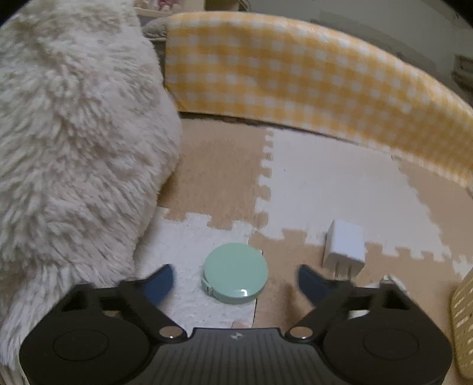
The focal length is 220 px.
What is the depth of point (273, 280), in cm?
17.6
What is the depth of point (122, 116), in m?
0.123
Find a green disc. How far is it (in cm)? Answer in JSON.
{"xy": [235, 273], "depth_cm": 16.3}
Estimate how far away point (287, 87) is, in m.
0.356
